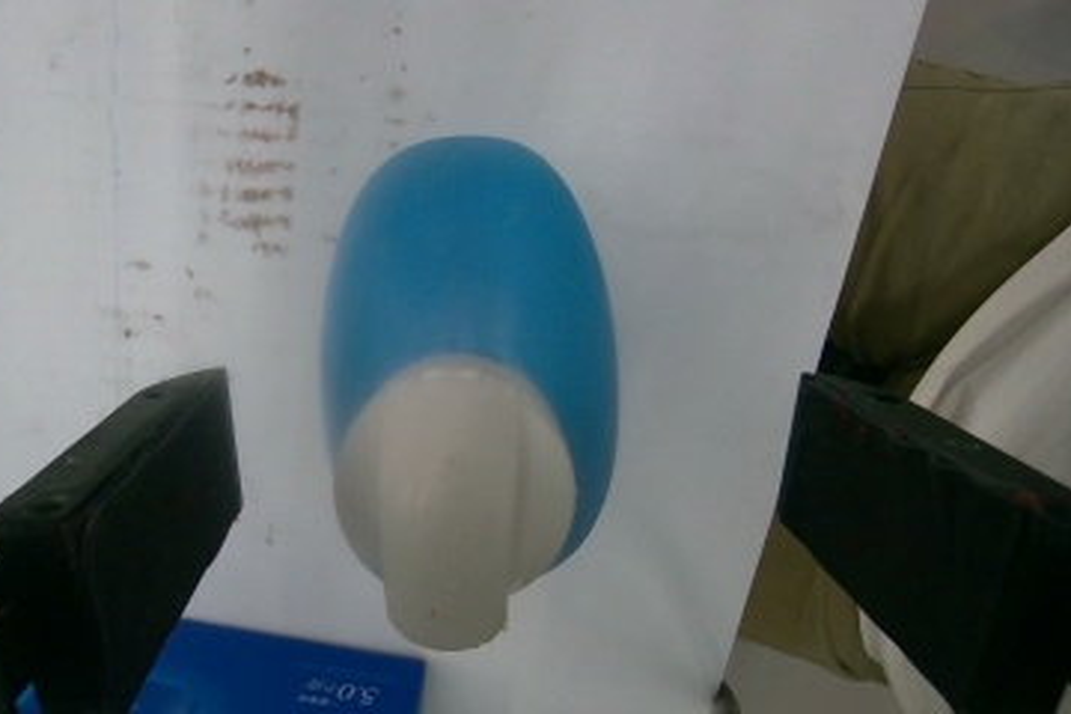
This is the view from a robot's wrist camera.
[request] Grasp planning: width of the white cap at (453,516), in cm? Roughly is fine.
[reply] 3 cm
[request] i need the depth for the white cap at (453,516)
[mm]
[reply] 73 mm
